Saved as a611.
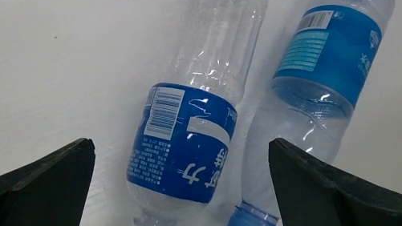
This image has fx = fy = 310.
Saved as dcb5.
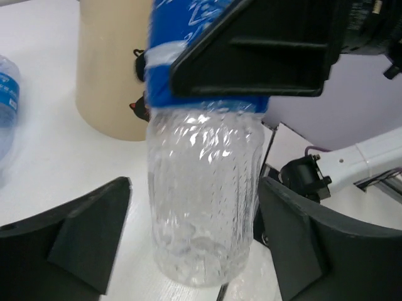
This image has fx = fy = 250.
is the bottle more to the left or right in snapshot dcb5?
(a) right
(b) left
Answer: (b)
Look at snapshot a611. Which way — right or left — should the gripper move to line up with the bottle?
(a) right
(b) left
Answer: (a)
